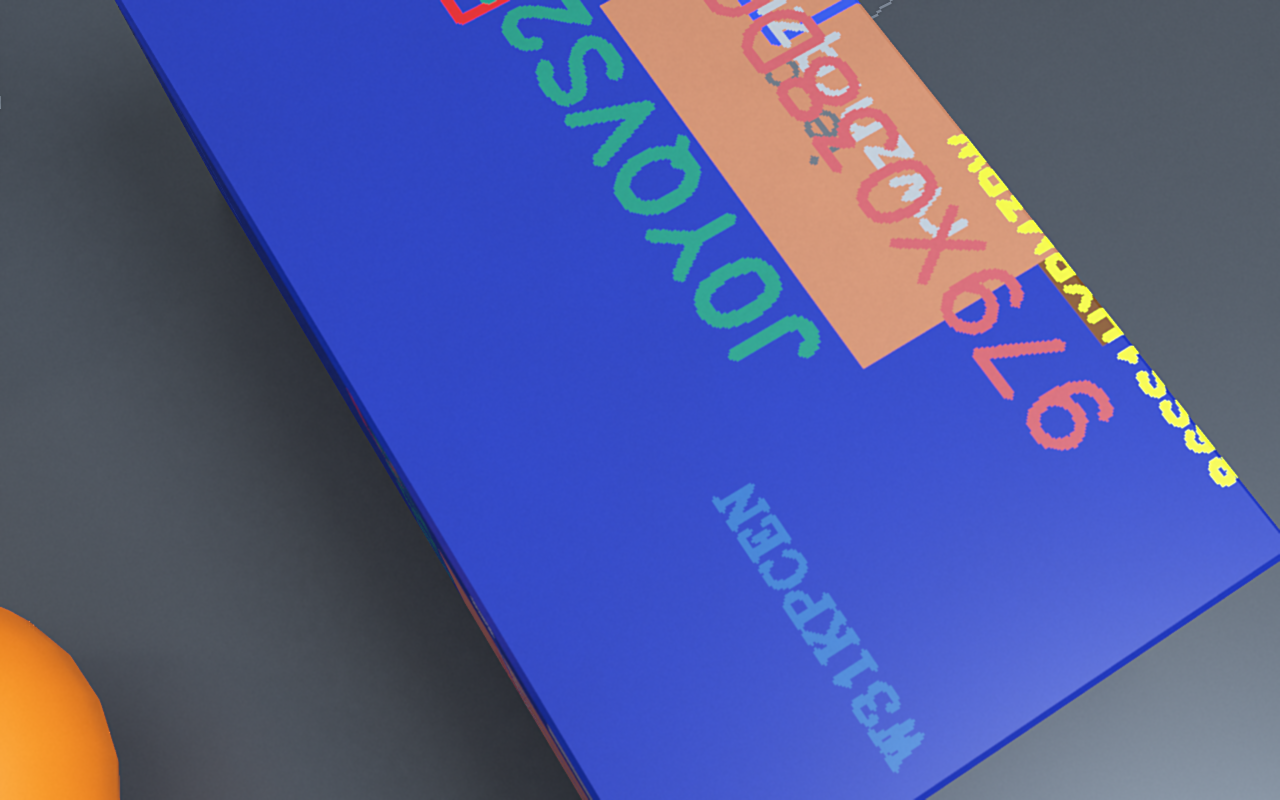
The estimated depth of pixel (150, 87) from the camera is 11.3 inches.
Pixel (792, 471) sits 7.7 inches from the camera.
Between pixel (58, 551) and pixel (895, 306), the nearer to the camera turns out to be pixel (895, 306).
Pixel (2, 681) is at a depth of 7.9 inches.
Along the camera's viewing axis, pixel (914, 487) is 7.7 inches out.
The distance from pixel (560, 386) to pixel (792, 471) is 1.3 inches.
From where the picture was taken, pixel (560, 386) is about 7.8 inches away.
